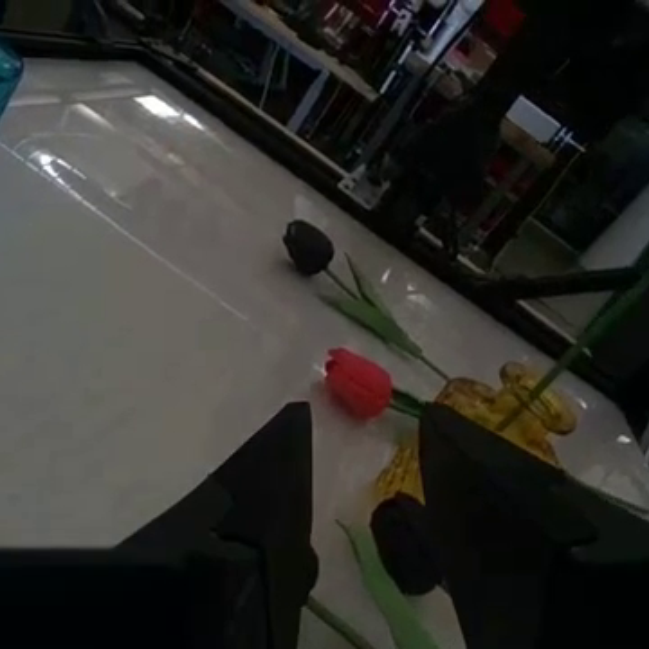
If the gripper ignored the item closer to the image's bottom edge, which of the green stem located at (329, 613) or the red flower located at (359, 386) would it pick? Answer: The red flower
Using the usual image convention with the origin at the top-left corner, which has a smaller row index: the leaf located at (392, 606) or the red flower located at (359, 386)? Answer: The red flower
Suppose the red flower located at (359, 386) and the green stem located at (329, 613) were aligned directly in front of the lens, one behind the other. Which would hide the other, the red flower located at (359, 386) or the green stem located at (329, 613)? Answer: The green stem
